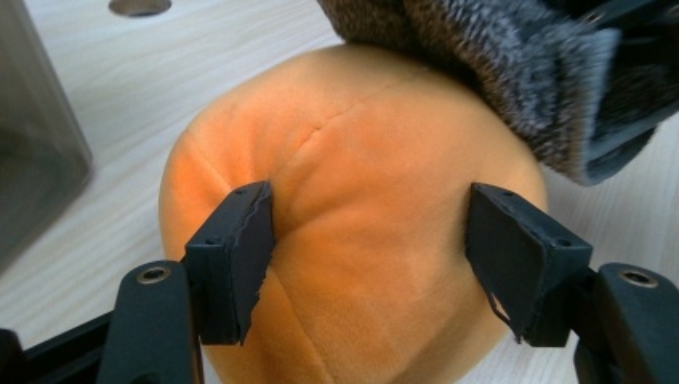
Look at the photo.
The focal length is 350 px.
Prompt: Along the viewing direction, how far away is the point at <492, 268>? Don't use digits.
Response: Eight centimetres.

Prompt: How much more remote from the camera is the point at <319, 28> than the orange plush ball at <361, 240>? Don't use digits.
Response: Twenty-two centimetres.

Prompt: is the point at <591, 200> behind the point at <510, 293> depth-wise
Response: Yes.

